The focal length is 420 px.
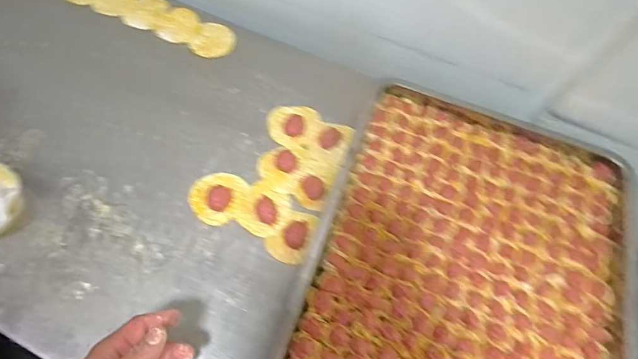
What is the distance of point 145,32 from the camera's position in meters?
0.714

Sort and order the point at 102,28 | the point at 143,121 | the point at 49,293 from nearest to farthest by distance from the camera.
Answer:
the point at 49,293
the point at 143,121
the point at 102,28

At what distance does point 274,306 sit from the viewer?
0.554 metres

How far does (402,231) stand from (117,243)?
1.288 feet

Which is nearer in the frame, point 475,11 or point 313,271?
point 313,271

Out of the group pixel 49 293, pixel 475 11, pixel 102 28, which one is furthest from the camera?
pixel 475 11

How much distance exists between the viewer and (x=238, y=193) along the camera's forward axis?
608mm

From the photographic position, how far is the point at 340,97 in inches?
28.31

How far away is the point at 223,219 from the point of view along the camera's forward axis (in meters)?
0.588

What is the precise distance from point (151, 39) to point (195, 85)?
0.443 feet

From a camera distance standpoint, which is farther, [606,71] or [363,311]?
[606,71]

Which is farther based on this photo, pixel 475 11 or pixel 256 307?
pixel 475 11

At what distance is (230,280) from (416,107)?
395 millimetres

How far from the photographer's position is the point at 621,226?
0.652 meters

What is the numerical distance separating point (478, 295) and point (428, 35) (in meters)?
0.533

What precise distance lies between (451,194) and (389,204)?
0.095 meters

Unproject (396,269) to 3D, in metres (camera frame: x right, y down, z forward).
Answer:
(0.096, 0.116, 0.575)

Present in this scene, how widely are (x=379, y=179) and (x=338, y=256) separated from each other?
13.3 cm

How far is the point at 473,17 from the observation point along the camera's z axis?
81.3 centimetres

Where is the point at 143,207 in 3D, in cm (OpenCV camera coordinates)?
(-25.4, 4.0, 57.4)

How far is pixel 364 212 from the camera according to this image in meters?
0.604

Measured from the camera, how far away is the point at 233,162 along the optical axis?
632mm

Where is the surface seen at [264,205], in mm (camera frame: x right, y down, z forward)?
(-81, 38, 600)
